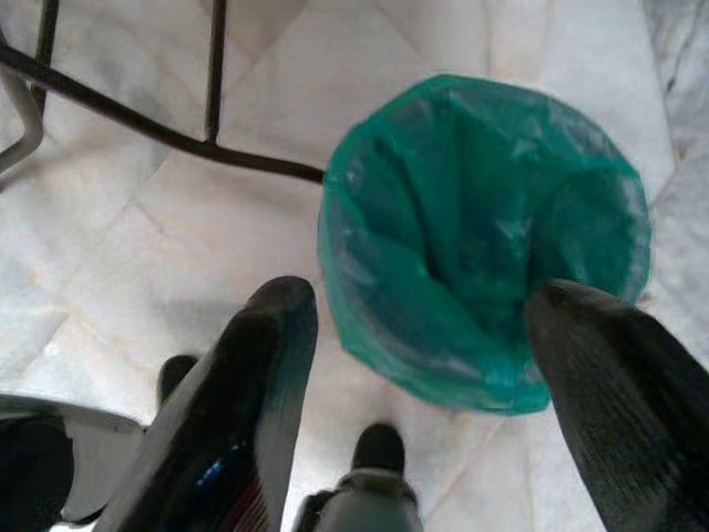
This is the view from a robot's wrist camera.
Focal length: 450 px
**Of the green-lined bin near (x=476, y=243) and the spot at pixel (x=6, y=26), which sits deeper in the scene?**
It would be the spot at pixel (x=6, y=26).

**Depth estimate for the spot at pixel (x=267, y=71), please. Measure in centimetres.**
Its depth is about 74.1 cm.

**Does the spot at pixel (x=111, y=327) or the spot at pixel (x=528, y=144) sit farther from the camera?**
My answer is the spot at pixel (x=111, y=327).

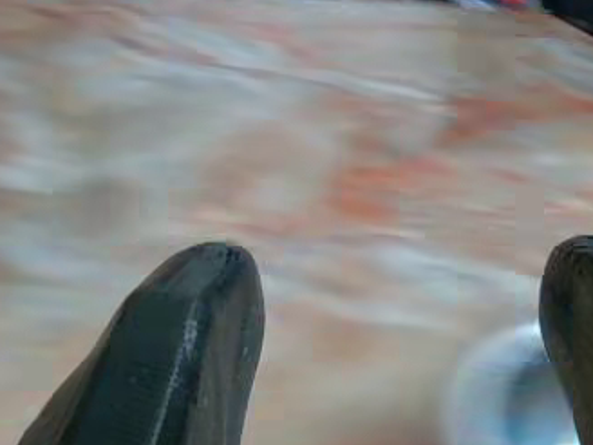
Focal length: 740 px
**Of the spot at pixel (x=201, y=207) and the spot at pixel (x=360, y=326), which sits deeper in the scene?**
It would be the spot at pixel (x=201, y=207).

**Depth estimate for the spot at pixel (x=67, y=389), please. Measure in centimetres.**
Its depth is about 6.8 cm.

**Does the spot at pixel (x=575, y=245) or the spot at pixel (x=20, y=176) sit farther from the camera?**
My answer is the spot at pixel (x=20, y=176).

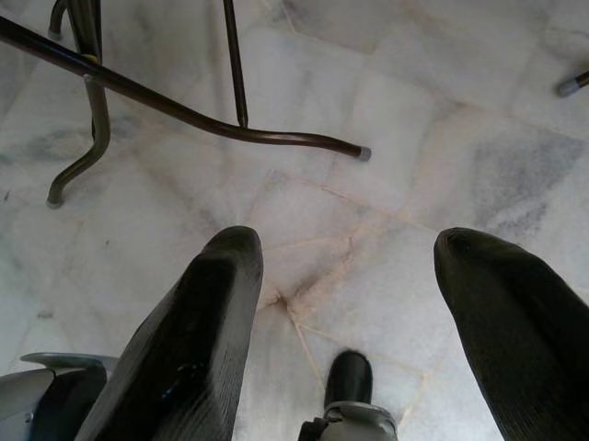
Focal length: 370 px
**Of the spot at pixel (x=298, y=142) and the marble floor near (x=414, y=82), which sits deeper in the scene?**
It would be the marble floor near (x=414, y=82).

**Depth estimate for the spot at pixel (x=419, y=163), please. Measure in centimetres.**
Its depth is about 68.6 cm.

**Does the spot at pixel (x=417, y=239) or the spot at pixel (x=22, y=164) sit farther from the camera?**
My answer is the spot at pixel (x=22, y=164).

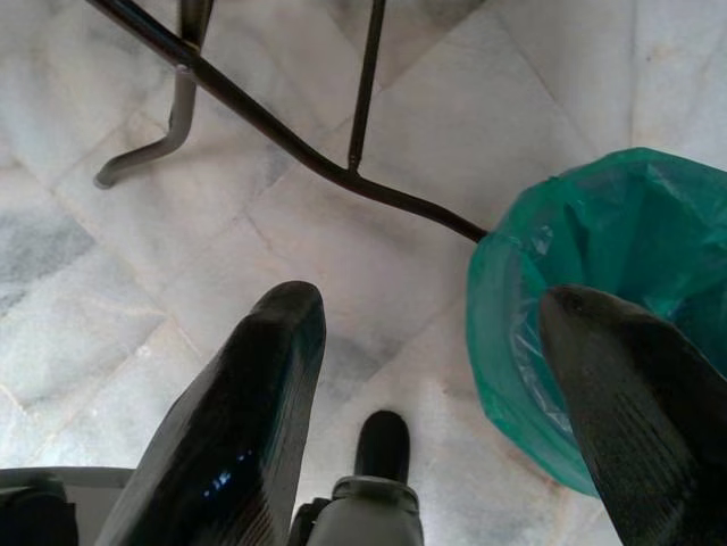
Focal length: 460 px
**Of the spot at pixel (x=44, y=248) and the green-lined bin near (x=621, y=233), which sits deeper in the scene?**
It would be the spot at pixel (x=44, y=248).

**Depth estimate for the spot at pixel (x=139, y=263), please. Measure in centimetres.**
Its depth is about 70.5 cm.

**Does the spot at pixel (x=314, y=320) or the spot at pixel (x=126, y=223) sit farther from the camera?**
My answer is the spot at pixel (x=126, y=223).

